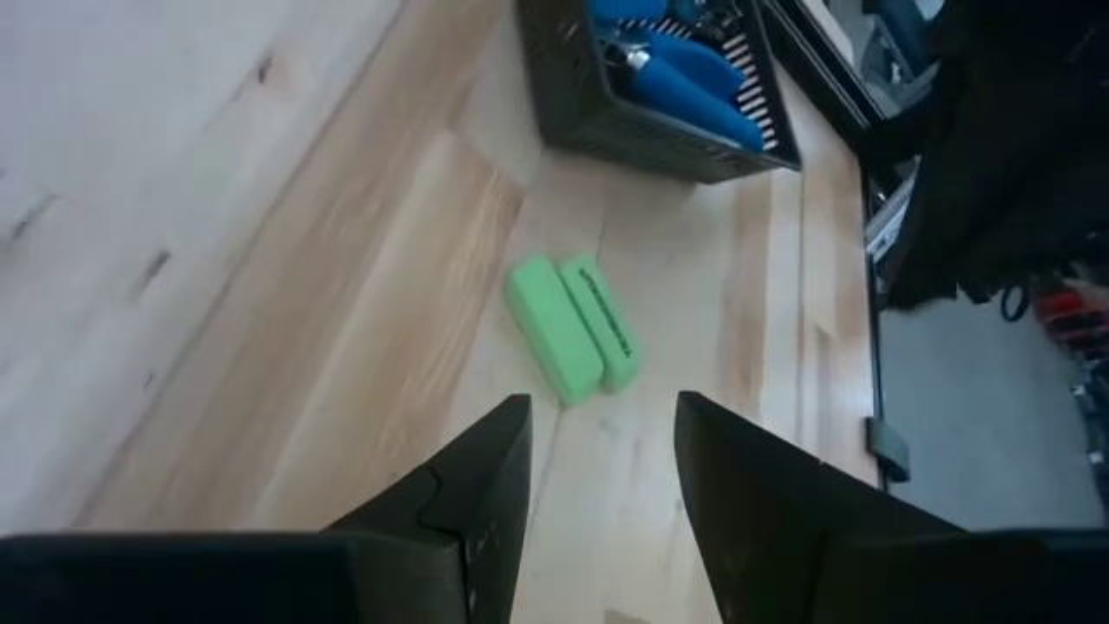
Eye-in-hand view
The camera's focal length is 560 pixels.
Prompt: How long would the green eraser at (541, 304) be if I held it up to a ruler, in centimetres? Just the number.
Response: 5.8

